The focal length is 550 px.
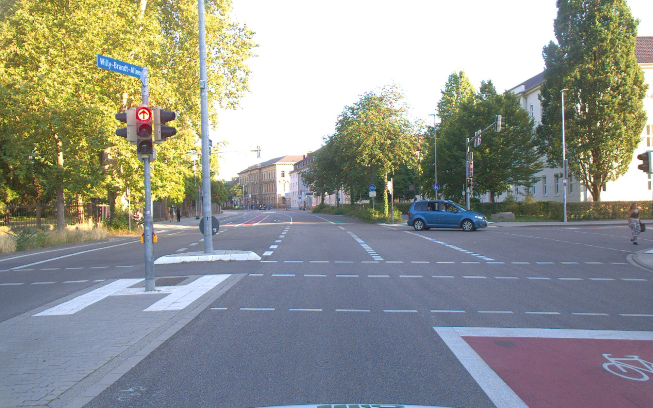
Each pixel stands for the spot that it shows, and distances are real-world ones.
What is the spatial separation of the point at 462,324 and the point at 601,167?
37.9 m

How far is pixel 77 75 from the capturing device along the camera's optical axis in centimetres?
2778

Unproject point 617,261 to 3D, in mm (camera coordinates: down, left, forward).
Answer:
(1605, -7852, 15098)

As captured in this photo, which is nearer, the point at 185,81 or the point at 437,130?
the point at 185,81

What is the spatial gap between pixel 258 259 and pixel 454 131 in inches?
1381

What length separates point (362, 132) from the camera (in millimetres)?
43092

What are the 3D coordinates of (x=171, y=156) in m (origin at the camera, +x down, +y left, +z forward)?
(-2.88, 10.88, 37.35)

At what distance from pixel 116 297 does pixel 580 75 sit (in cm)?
3832

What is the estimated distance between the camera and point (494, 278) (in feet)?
38.1

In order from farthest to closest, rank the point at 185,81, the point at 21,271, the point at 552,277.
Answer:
the point at 185,81
the point at 21,271
the point at 552,277

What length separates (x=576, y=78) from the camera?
39.3m

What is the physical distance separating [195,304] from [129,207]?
31.1m

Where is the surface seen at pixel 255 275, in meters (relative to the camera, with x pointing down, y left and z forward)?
(1.54, 1.63, 11.80)

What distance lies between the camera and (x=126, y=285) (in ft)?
36.2

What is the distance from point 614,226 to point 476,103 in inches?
745

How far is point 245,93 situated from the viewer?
141ft

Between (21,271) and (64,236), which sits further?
(64,236)

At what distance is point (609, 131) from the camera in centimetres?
3882

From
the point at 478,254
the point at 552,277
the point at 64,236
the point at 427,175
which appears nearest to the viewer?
the point at 552,277

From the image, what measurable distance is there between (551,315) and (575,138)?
3636 cm

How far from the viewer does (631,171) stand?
52561mm

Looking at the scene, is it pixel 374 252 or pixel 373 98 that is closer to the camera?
pixel 374 252

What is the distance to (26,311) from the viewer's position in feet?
28.4
